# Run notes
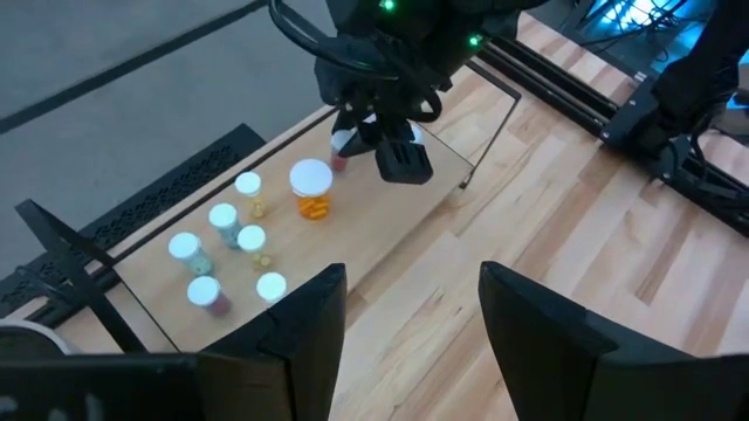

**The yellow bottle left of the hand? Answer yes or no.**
Yes.

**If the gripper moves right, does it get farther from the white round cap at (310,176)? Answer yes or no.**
Yes.

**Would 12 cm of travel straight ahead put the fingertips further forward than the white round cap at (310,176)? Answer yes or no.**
No.

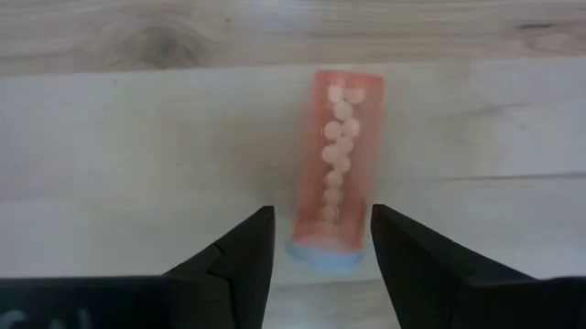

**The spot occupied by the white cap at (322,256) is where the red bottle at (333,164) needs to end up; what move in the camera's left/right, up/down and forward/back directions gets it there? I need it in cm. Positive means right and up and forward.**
(-0.3, -3.7, 0.9)

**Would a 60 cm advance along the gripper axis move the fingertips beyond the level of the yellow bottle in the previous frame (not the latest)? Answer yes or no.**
Yes.

